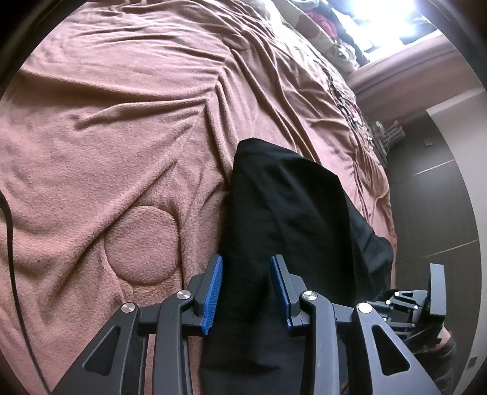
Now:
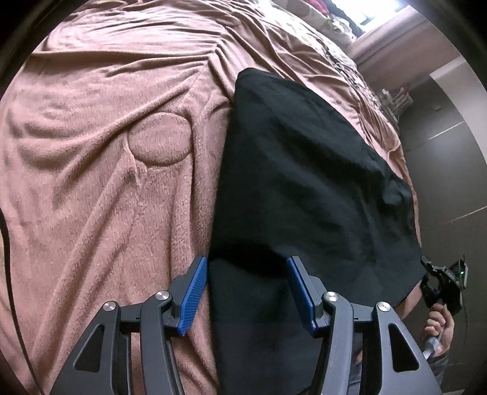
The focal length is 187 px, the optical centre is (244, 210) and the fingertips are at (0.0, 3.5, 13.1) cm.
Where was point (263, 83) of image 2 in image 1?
[267, 167]
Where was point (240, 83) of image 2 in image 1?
[241, 164]
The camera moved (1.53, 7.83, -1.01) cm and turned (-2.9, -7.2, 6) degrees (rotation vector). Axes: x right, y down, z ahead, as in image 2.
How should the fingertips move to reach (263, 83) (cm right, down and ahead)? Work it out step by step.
Match in image 1: (267, 167)
Lens distortion: too large to triangulate
Depth by eye ~ 14.4 cm
Right of the camera ~ 1.7 cm
Down from the camera ~ -11.9 cm
From the fingertips = (right, down, depth) - fingertips = (1.7, -11.9, 14.4) - (0.0, 3.5, 13.1) = (1.7, -15.4, 1.3) cm
Between the fingers? no
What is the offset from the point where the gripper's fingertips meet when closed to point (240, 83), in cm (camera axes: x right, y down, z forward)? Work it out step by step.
Match in image 1: (241, 164)
Lens distortion: too large to triangulate
Depth by eye ~ 14.5 cm
Right of the camera ~ -0.4 cm
Down from the camera ~ -11.9 cm
From the fingertips = (right, down, depth) - fingertips = (-0.4, -11.9, 14.5) - (0.0, 3.5, 13.1) = (-0.4, -15.4, 1.4) cm
Between the fingers? no
